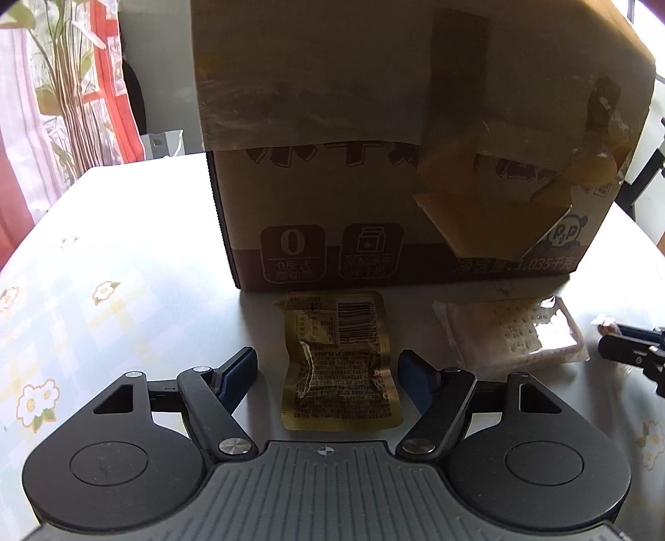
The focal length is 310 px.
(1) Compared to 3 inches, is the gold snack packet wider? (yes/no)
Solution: No
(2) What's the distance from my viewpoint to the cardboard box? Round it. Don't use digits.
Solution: Six inches
